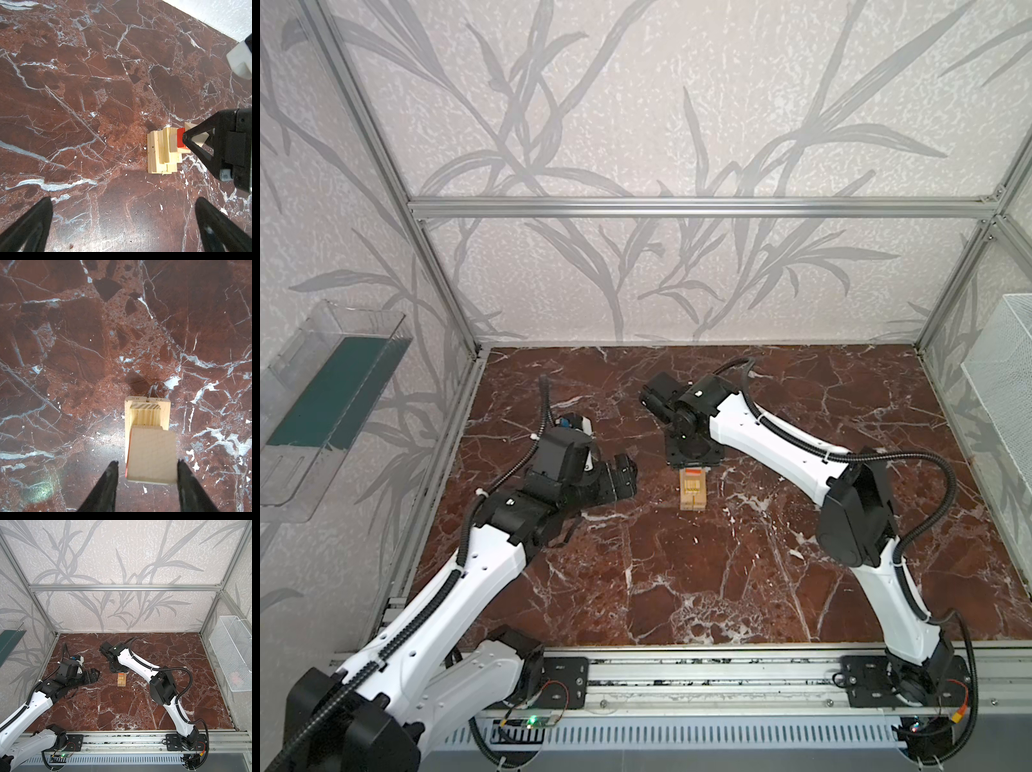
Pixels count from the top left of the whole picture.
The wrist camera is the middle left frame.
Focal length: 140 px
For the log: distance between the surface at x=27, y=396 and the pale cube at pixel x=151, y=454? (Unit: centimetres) The distance is about 18.6 centimetres.
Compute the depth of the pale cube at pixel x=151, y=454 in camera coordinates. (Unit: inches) It's 3.8 inches away.
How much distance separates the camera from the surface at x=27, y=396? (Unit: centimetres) Roughly 20.8 centimetres from the viewpoint.
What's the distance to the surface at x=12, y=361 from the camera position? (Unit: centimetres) It's about 20.2 centimetres away.
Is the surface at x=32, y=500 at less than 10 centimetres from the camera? No
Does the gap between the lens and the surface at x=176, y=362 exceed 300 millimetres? No
